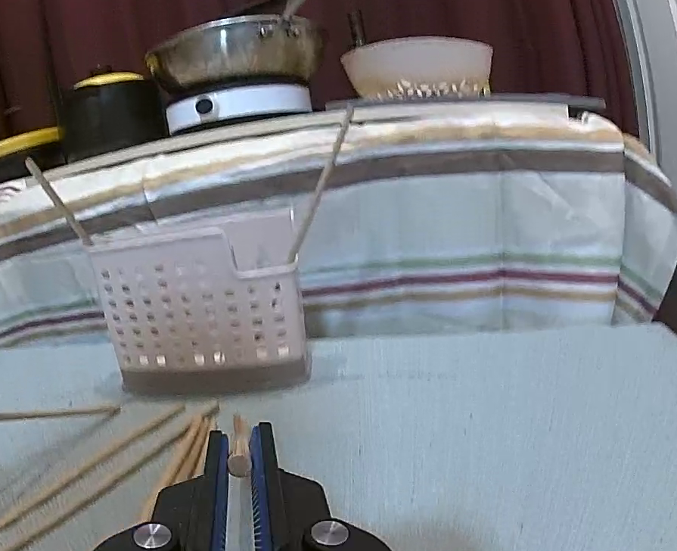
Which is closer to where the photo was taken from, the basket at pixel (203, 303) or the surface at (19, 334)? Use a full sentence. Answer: Between the basket at pixel (203, 303) and the surface at (19, 334), the one closer to the camera is the basket at pixel (203, 303).
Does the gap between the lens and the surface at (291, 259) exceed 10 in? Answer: yes
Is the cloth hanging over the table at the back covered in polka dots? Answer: No, the cloth on the back table has stripes, not polka dots.
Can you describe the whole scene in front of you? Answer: Your dark gripper jaws are at the bottom of the view with a wooden stick between them, and several similar sticks lie to the left on a pale surface. Beyond them stands a pale perforated basket with a stick poking up at each side. Behind it, a table draped in a striped cloth holds a metal pan on a white base, a pale bowl and black containers with yellow on top, in front of a dark red curtain.
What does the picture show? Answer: It shows your gripper closing around a thin wooden stick on a pale surface, with more sticks and a perforated plastic basket nearby and cookware on a table behind.
